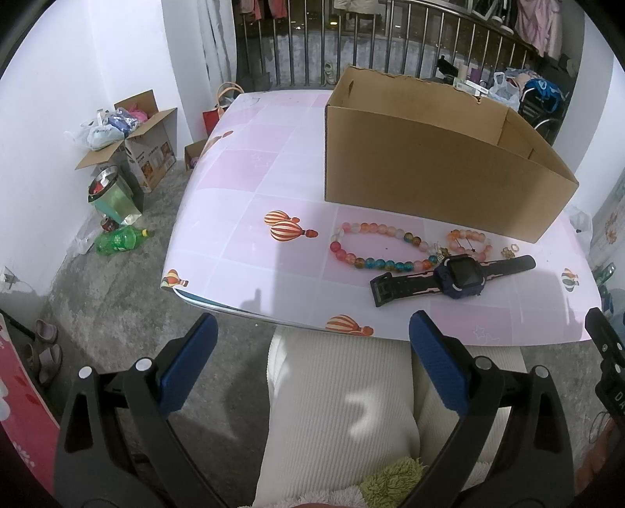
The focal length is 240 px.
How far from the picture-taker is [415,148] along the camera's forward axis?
0.602 feet

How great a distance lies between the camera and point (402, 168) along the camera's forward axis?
20.5 cm

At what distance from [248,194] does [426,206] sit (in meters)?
0.206

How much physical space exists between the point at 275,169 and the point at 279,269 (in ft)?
0.512

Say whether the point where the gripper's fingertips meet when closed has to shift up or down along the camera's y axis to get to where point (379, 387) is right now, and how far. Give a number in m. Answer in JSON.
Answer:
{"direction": "down", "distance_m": 0.078}

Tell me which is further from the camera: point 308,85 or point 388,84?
point 308,85

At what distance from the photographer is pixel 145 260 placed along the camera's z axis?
78.7cm

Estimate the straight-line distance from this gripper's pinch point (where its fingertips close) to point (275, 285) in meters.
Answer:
0.084

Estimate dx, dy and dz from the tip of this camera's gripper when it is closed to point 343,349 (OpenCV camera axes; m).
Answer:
(0.025, 0.049, 0.056)

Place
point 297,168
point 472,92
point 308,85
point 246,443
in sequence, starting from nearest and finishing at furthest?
point 297,168 → point 246,443 → point 472,92 → point 308,85

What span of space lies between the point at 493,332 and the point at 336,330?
0.151m

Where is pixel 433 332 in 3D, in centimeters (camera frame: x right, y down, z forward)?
(4.8, 3.4, 8.4)

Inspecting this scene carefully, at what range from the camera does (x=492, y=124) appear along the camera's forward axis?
29.3 centimetres

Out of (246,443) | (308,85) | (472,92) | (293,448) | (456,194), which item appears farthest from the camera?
(308,85)

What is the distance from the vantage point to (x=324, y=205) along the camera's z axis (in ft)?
0.866

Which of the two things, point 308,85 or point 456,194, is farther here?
point 308,85

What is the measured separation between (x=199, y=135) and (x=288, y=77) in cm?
140.5

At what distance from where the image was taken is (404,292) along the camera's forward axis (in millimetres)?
191

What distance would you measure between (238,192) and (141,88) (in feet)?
4.021

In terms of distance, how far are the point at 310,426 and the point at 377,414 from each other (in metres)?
0.056

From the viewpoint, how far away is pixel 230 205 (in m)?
0.269

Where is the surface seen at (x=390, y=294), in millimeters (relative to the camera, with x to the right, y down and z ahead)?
(64, 38, 191)

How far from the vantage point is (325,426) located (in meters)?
0.156

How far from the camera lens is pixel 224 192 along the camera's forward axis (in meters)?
0.285

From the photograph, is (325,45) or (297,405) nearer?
(297,405)

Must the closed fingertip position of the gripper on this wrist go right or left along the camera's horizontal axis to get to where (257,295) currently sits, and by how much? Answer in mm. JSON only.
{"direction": "left", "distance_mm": 48}

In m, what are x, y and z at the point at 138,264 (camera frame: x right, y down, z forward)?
(-0.701, 0.063, 0.774)
